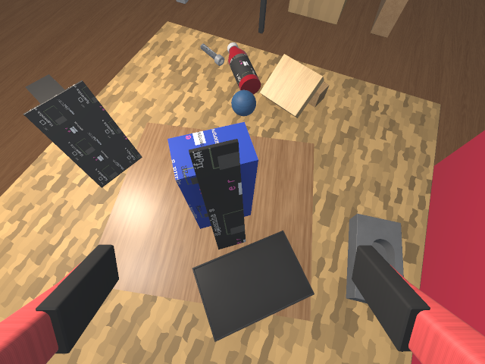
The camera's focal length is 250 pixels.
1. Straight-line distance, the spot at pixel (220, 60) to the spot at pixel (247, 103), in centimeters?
20.8
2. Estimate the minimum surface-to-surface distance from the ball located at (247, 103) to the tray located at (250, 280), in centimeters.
27.9
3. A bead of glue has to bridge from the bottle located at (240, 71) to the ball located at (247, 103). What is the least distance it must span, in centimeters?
1.8
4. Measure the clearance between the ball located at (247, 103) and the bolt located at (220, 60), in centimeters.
14.2
